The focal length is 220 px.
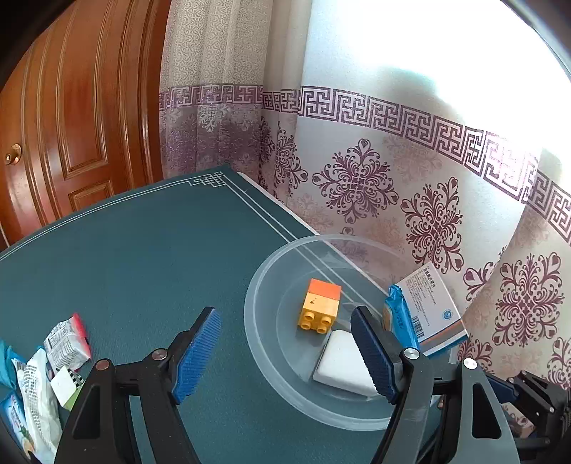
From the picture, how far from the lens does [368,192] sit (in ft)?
1.091

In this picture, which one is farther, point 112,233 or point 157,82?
point 157,82

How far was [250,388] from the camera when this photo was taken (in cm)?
15.6

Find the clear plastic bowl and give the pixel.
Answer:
[271,375]

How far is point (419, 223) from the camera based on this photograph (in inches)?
10.61

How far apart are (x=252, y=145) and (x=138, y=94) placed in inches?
20.01

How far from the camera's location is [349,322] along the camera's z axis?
0.696 feet

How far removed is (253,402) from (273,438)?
0.118 ft

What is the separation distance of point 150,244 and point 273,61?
43.2cm

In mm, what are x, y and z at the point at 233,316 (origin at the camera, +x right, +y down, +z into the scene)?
(-54, 66, 209)

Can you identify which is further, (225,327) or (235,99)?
(235,99)

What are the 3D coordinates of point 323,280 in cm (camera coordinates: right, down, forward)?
(4.4, 3.5, 26.0)

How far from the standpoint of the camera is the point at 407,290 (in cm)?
22.5

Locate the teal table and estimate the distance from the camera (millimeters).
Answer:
(136, 257), 246 millimeters

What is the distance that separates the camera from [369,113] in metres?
0.256

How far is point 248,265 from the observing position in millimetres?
266

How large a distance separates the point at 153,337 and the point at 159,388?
0.507 feet

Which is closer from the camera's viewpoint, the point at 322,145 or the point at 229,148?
the point at 322,145

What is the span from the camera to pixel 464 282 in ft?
0.577
